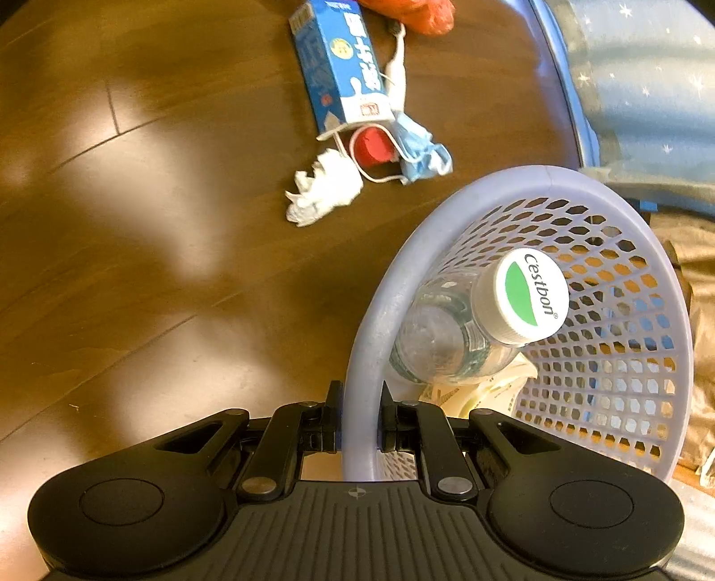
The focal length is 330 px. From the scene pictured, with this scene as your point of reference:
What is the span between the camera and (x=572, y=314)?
20.4 cm

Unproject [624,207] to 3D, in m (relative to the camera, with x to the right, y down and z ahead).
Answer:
(0.148, -0.058, 0.132)

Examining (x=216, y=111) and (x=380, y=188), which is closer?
(x=216, y=111)

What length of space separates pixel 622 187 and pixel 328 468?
0.54m

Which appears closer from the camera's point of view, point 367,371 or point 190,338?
point 367,371

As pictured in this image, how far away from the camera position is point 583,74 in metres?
0.42

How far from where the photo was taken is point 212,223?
0.21m

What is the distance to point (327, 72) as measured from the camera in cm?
20.4

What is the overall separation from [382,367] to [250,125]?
0.21 m

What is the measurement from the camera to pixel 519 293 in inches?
3.91

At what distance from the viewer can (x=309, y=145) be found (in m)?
0.24

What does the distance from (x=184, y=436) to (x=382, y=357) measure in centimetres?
6.5

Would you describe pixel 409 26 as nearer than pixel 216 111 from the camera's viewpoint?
No

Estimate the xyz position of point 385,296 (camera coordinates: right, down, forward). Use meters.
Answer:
(0.011, -0.005, 0.111)

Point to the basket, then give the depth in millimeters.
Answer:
[396, 290], 111 millimeters

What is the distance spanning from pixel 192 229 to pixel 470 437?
210 mm

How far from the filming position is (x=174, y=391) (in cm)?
21.8

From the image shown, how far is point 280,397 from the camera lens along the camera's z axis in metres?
0.27
